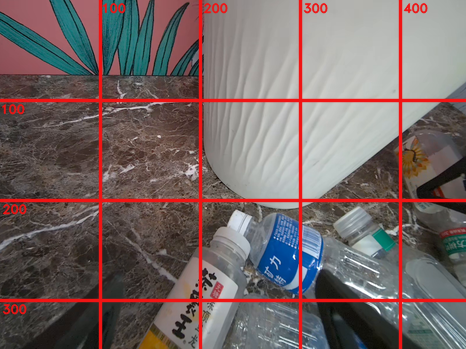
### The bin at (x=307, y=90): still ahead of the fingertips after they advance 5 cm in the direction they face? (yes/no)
yes

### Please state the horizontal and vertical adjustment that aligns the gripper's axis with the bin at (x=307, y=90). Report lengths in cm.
right 6.2 cm, up 7.2 cm

